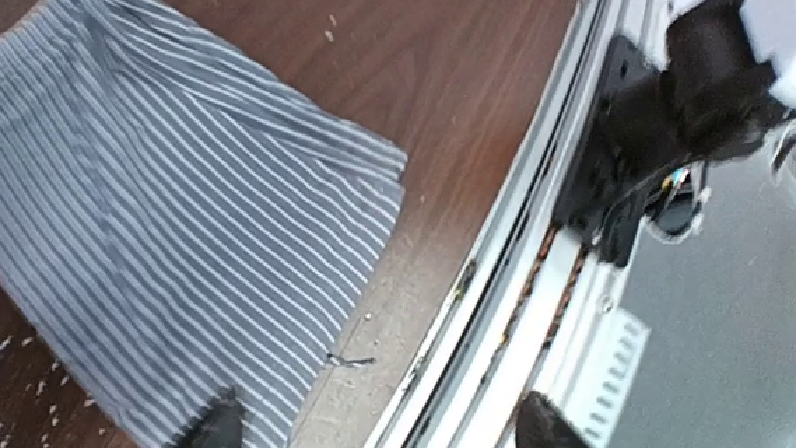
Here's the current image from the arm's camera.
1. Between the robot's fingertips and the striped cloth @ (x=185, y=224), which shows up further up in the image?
The striped cloth @ (x=185, y=224).
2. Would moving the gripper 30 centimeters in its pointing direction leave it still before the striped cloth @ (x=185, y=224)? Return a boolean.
False
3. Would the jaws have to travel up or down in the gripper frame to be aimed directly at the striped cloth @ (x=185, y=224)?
Down.
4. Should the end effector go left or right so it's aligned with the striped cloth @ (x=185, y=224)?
Left.
